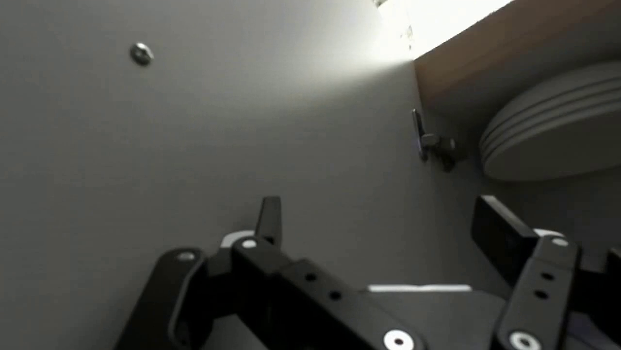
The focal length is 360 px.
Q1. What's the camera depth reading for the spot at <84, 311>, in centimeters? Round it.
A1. 11 cm

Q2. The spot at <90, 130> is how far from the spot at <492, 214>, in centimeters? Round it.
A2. 15 cm

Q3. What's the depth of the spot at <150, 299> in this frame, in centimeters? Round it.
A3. 9 cm

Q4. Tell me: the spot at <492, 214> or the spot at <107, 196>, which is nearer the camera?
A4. the spot at <107, 196>

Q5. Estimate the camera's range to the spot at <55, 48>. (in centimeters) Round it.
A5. 12 cm

